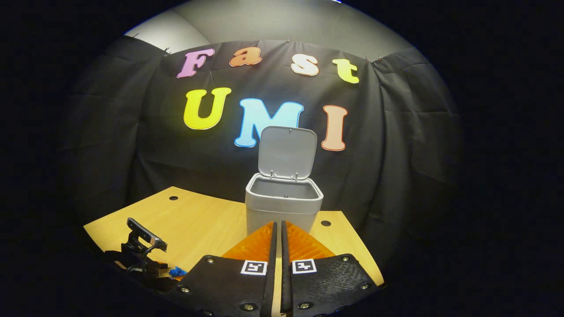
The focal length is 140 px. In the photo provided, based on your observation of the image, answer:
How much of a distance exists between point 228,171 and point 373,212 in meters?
0.986

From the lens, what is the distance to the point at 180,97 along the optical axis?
669 mm

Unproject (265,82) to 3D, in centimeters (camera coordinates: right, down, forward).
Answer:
(-7.7, -52.1, 68.1)

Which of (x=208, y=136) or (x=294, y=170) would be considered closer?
(x=294, y=170)

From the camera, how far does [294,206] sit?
1.036ft

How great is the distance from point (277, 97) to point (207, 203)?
30.41 inches

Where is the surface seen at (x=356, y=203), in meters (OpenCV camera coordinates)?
(0.516, 0.312, 0.802)

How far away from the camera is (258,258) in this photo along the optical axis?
6.7 cm

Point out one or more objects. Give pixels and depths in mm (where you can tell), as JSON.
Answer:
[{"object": "paper", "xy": [177, 271]}, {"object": "bin", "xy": [283, 204], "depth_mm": 316}]

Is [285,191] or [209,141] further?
[209,141]

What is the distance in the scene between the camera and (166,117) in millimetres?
687

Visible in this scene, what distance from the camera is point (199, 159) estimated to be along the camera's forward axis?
0.750 meters

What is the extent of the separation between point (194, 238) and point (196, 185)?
0.481 meters

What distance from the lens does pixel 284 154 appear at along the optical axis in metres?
0.479

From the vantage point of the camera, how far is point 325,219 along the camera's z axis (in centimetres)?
67.1

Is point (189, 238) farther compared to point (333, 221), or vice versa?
point (333, 221)

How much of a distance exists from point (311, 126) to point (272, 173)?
0.403 metres

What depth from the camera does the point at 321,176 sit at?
78.9cm
